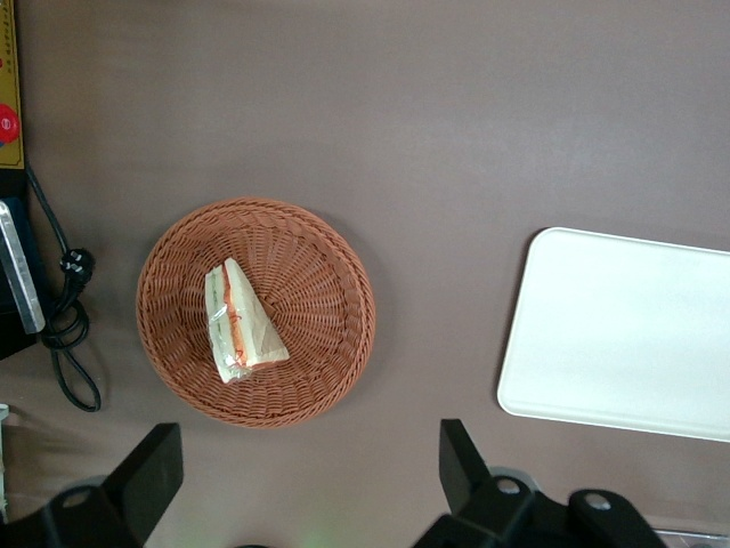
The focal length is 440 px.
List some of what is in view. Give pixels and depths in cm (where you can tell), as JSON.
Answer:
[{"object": "tray", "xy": [622, 331], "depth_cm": 59.6}, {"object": "sandwich", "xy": [237, 324], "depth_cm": 49.6}, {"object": "black cable", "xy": [69, 331]}, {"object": "basket", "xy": [314, 285], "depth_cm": 56.8}]

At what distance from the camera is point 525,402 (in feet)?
2.031

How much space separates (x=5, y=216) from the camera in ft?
1.543

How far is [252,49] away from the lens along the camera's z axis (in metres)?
0.524

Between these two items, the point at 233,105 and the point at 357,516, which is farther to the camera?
the point at 357,516

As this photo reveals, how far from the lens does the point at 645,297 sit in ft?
1.921

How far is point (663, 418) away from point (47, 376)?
0.871 meters

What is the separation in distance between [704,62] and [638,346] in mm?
359

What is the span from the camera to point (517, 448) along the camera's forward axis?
2.091 ft

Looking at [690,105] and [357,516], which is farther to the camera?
[357,516]

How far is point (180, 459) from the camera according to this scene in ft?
0.474

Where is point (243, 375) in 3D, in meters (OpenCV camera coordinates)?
(-0.135, 0.103, 0.479)

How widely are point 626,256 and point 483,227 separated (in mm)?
193

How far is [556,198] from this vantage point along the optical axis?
560 mm

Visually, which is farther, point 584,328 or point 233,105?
point 584,328

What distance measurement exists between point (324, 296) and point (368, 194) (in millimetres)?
141

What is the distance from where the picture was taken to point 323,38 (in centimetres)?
52.2

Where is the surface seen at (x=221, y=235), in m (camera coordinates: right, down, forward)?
(-0.184, -0.056, 0.557)
